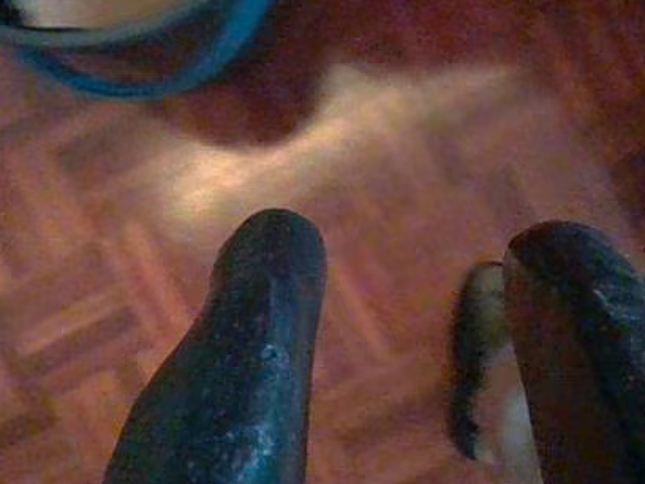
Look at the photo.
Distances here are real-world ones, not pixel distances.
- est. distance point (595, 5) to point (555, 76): 7.8 centimetres
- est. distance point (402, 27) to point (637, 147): 25.5 centimetres
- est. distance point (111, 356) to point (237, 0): 39.8 centimetres
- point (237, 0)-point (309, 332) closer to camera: point (309, 332)
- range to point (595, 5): 58.5 centimetres
